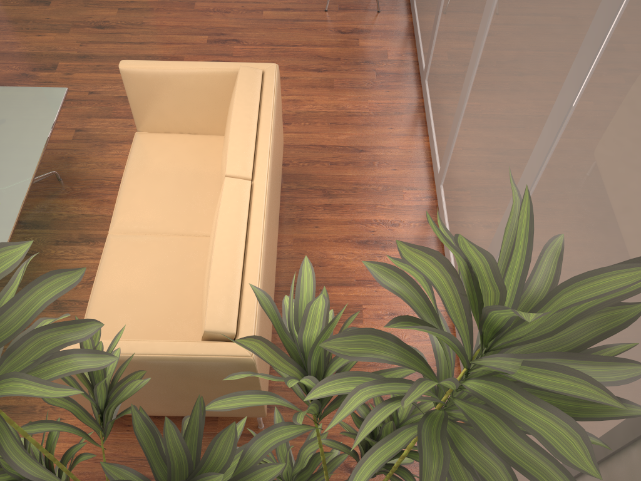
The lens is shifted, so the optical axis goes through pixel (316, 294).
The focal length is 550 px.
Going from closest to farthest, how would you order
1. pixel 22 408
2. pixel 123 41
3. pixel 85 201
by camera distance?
pixel 22 408
pixel 85 201
pixel 123 41

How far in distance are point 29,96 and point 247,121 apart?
144 cm

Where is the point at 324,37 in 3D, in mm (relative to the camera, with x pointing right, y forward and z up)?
(67, 4447, 2062)

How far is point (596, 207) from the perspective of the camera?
60.3 inches

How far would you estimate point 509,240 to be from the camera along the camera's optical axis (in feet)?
3.35

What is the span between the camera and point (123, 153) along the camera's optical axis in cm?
373

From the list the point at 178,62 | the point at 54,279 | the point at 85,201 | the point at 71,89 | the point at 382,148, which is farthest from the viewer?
the point at 71,89

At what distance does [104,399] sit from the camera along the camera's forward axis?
155 centimetres

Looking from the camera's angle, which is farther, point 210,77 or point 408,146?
point 408,146

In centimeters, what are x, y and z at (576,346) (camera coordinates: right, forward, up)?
(47, 100, -9)

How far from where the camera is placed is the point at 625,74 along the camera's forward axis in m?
1.40

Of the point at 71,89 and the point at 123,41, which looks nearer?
the point at 71,89

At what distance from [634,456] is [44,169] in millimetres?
3651

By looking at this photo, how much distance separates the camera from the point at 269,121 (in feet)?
9.02

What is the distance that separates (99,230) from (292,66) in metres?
1.98

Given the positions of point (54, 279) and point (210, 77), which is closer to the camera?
point (54, 279)

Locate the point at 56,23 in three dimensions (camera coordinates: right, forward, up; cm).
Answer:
(-212, 451, 221)

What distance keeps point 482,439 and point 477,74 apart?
2.16m

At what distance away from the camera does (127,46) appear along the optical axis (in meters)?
4.36

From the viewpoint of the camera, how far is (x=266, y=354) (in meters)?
1.42

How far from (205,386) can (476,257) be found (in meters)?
1.67

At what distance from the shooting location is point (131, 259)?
275cm

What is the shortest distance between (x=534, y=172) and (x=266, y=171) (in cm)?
118
